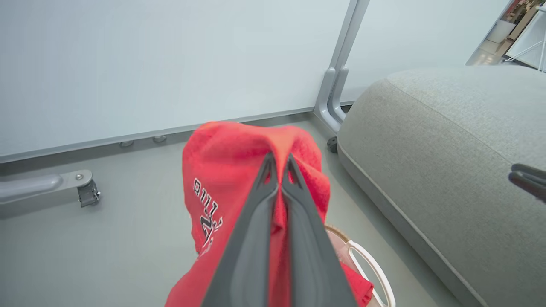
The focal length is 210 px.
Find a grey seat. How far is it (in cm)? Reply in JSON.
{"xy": [442, 125], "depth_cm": 38.4}
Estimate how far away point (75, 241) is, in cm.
41.6
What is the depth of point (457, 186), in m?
0.36
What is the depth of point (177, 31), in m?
0.44
